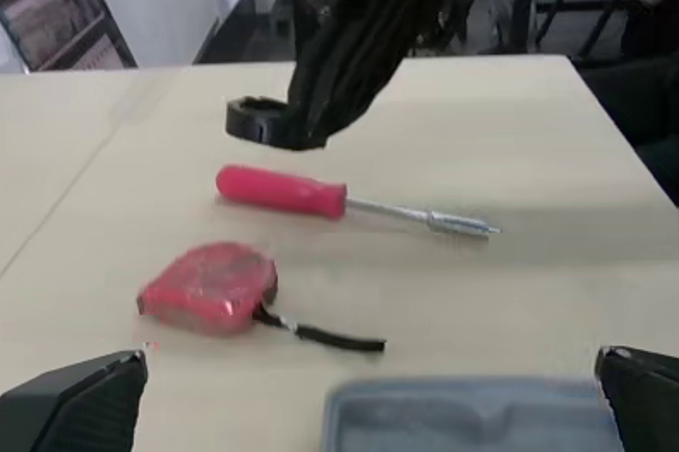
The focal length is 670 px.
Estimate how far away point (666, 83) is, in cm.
104.6
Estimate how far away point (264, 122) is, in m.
0.261
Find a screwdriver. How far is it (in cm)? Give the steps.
Location: (282, 189)
Endpoints: (218, 179), (500, 231)
Span in pixels = sqrt((500 - 218)^2 + (231 - 179)^2) = 287 px
True span: about 18.0 cm
Distance = focal length * true span / span in pixels = 670 * 18.0 / 287 = 42.0 cm
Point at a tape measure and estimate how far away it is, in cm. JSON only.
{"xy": [211, 286], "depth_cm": 33.4}
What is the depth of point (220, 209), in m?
0.441
